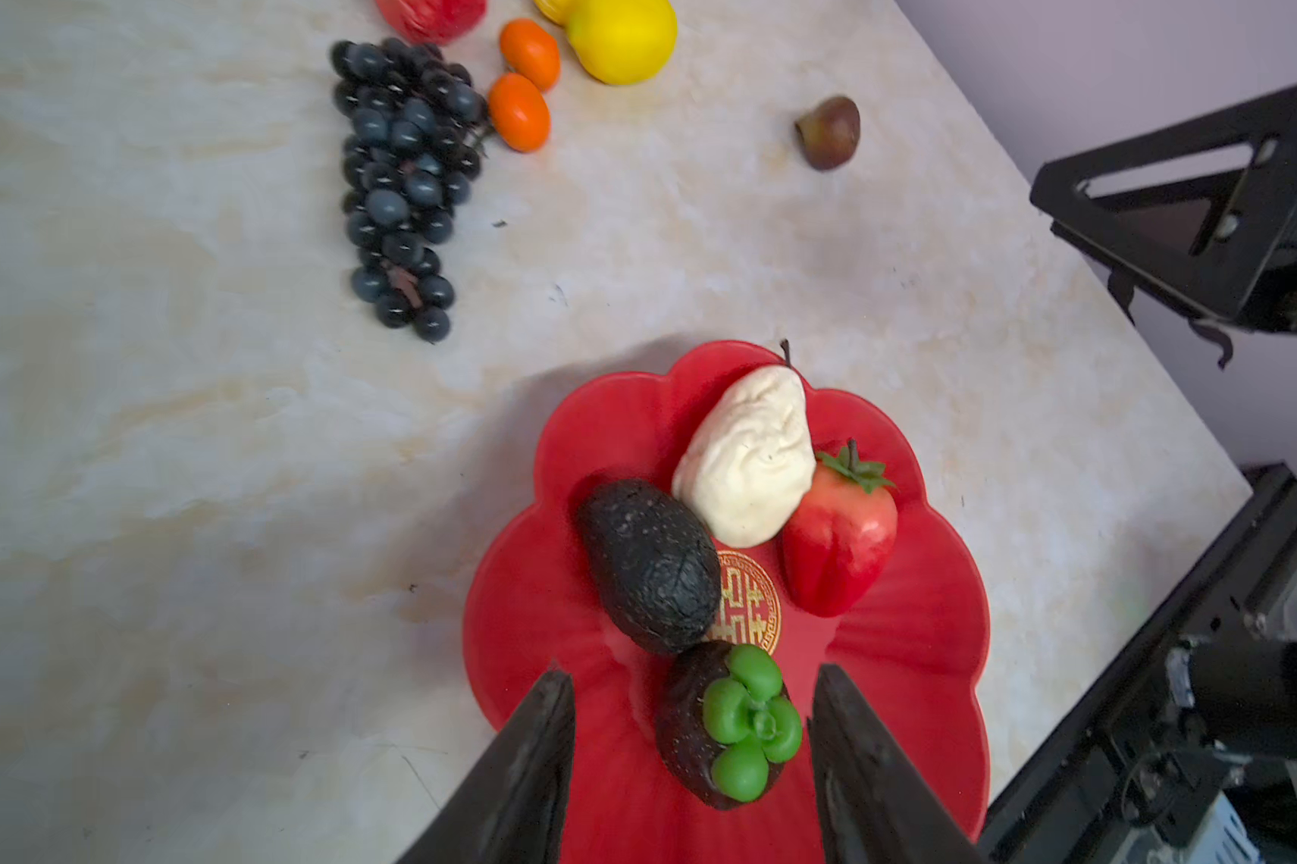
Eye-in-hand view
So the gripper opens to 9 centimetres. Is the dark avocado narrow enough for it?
Yes.
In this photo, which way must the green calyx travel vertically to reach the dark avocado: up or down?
Up.
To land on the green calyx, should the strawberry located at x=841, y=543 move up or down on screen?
Down.
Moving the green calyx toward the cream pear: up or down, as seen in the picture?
Up.
